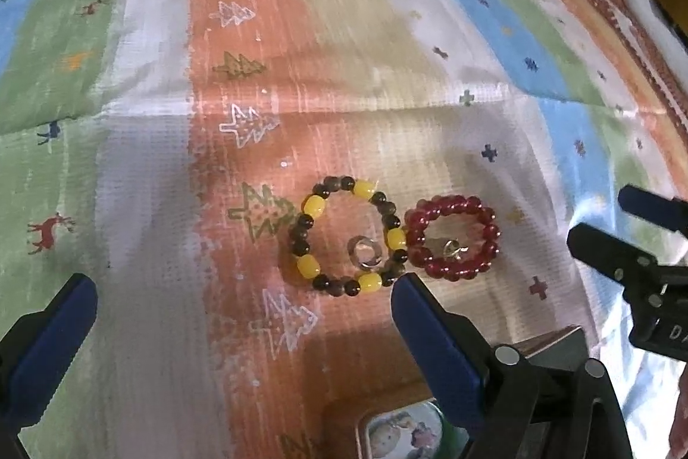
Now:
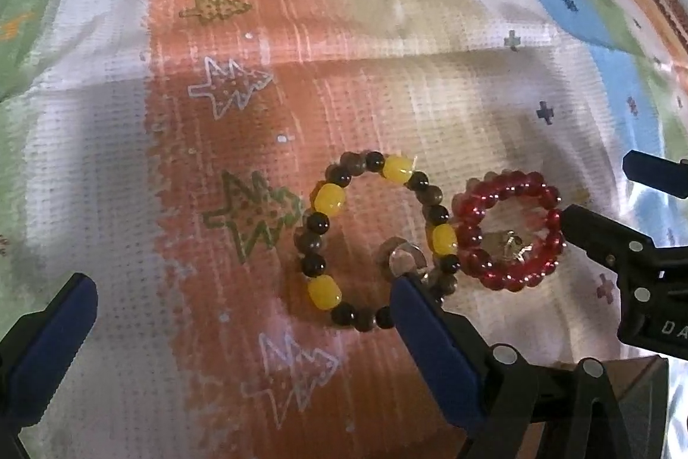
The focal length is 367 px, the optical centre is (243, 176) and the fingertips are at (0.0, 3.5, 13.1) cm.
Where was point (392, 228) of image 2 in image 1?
[358, 229]
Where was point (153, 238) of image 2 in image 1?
[193, 223]
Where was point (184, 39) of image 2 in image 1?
[217, 89]
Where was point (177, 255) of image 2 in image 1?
[209, 235]
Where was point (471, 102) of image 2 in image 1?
[425, 145]
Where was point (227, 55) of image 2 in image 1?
[247, 103]
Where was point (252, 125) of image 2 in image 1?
[263, 154]
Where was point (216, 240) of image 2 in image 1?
[236, 227]
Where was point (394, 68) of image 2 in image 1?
[367, 119]
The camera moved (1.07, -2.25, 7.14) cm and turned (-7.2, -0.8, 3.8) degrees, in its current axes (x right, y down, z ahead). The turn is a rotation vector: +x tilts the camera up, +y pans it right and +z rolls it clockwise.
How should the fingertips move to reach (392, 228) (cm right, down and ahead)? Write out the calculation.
Same point in image 1: (358, 229)
Lens distortion: small
Without the rotation = (358, 229) rotated by (7.2, 0.8, -3.8) degrees = (364, 175)
Disparity in y = 175 − 228 = -53 px
Pixels from centre = 175 − 176 = -1 px
Depth = (focal length × move down − pixels from centre × move ahead) ÷ disparity = (367 × (-2.25) − (-1) × 7.14) ÷ (-53) = (-825.75 − (-7.14)) ÷ (-53) = -818.61 ÷ (-53) = 15.4 cm
Right of the camera ≈ 6.7 cm
Down from the camera ≈ 2.3 cm
From the fingertips = (right, down, depth) − fingertips = (6.7, 2.3, 15.4) − (0.0, 3.5, 13.1) = (6.7, -1.2, 2.3) cm
Is that point where the fingertips would close? no
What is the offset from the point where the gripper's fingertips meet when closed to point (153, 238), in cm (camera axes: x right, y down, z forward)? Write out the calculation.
Same point in image 1: (193, 223)
Lens distortion: small
Without the rotation = (193, 223) rotated by (7.2, 0.8, -3.8) degrees = (200, 180)
Disparity in y = 180 − 238 = -58 px
Pixels from centre = 180 − 176 = 4 px
Depth = (focal length × move down − pixels from centre × move ahead) ÷ disparity = (367 × (-2.25) − 4 × 7.14) ÷ (-58) = (-825.75 − 28.56) ÷ (-58) = -854.31 ÷ (-58) = 14.7 cm
Right of the camera ≈ -3.7 cm
Down from the camera ≈ 2.6 cm
From the fingertips = (right, down, depth) − fingertips = (-3.7, 2.6, 14.7) − (0.0, 3.5, 13.1) = (-3.7, -0.9, 1.6) cm
Is that point where the fingertips would close? no
